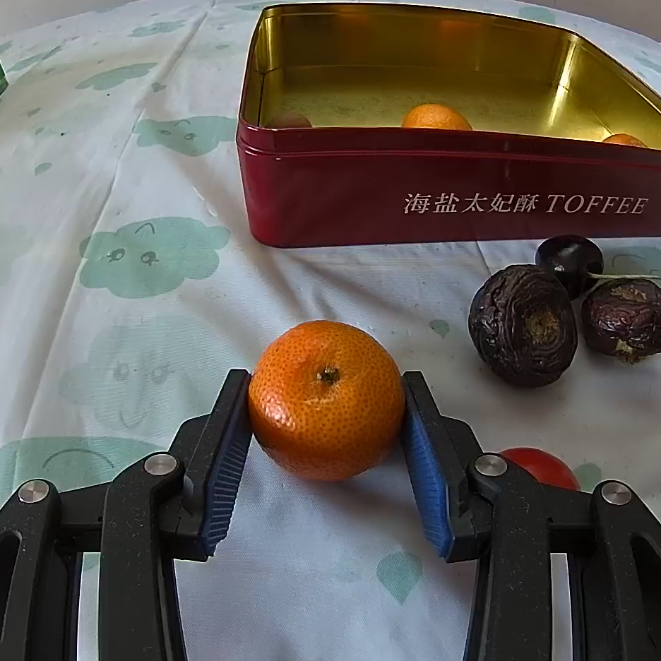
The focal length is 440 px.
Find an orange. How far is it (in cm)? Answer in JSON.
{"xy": [327, 395], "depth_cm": 9.6}
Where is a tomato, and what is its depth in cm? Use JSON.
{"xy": [546, 468], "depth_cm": 9.4}
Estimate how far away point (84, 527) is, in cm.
6.1
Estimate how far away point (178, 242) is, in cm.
17.0
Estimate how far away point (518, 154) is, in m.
0.141
